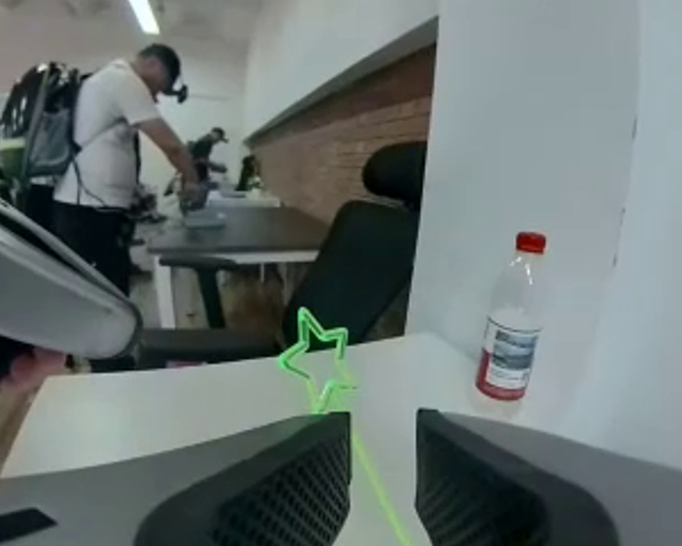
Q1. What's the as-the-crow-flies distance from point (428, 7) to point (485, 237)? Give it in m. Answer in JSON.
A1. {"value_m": 0.572}

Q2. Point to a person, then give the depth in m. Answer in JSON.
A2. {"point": [123, 144], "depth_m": 1.078}

